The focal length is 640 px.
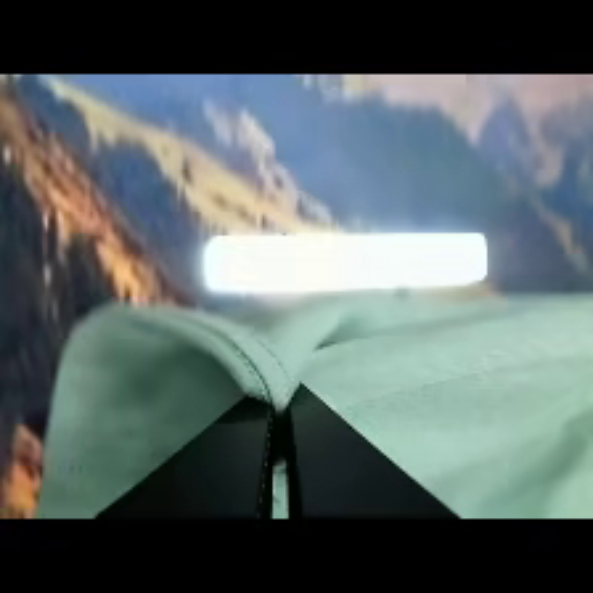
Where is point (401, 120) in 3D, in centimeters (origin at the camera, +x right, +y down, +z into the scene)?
(5.1, -7.6, 26.0)

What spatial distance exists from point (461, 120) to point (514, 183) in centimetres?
3.5

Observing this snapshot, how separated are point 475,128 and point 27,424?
21.2 centimetres

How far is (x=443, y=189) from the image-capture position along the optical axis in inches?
10.36

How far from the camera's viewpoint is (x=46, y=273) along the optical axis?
0.225 meters

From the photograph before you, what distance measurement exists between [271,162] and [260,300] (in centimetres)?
5.4

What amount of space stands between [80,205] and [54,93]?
41 millimetres

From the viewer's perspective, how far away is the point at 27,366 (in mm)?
222

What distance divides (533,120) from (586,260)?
0.065 metres

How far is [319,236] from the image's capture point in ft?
0.817

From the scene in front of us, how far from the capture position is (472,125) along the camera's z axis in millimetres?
268

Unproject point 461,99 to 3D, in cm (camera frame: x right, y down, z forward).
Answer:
(7.8, -8.7, 26.7)

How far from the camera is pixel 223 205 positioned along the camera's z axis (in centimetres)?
24.1

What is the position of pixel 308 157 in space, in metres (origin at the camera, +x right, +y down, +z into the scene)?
(0.013, -0.059, 0.250)

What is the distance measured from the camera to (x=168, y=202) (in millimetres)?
236

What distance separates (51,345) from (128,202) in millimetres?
58

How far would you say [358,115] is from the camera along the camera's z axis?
254 millimetres

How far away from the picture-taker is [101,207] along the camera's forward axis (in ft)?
0.755
